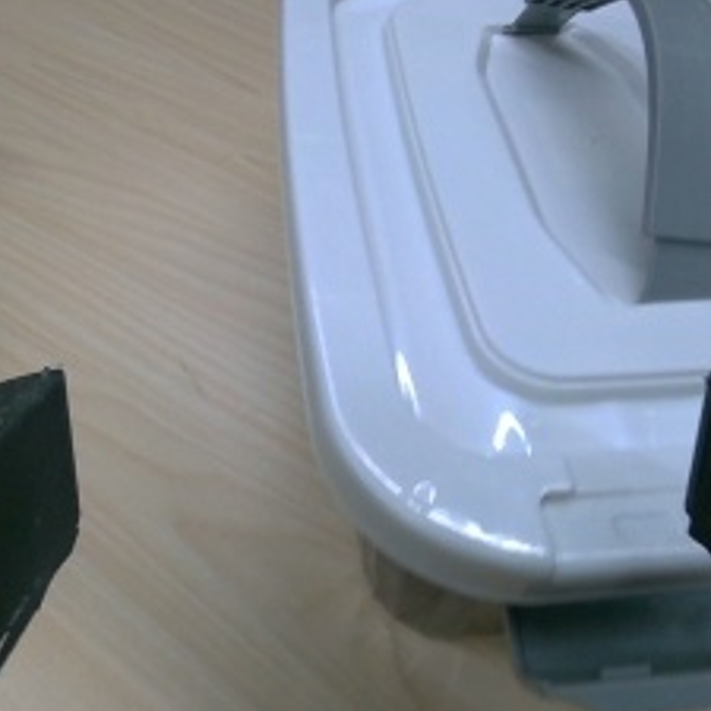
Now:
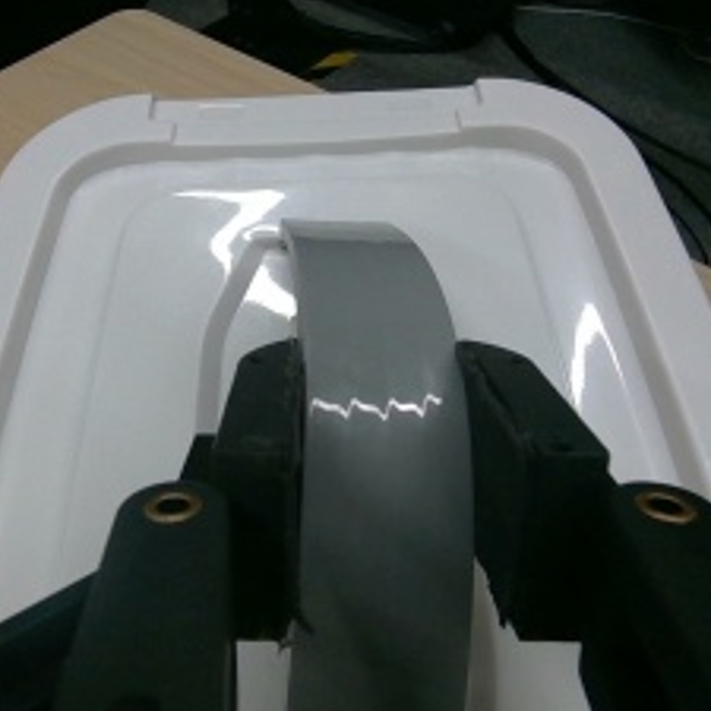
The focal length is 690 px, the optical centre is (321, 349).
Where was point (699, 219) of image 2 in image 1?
hidden
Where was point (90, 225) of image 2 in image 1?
out of view
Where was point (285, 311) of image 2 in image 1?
out of view
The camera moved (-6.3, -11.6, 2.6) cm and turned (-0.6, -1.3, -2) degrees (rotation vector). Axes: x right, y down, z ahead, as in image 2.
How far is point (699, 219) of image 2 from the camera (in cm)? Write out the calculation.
Same point in image 1: hidden, so can't triangulate
Estimated depth ≈ 137.0 cm
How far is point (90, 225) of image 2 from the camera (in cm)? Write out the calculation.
Same point in image 1: out of view, so can't triangulate
Estimated depth ≈ 19.6 cm
